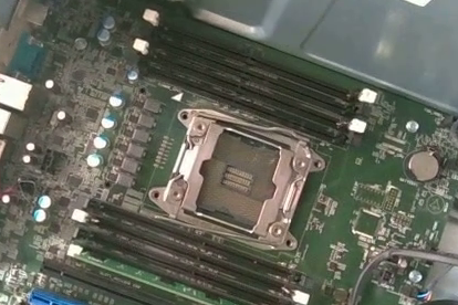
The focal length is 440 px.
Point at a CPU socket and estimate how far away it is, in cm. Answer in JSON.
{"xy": [240, 172], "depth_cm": 29.1}
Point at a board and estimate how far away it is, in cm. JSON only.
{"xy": [363, 204], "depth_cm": 29.4}
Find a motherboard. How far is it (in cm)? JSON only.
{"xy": [208, 182], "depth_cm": 28.9}
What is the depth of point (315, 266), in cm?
29.3
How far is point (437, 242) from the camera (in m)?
0.29
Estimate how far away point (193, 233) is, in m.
0.29
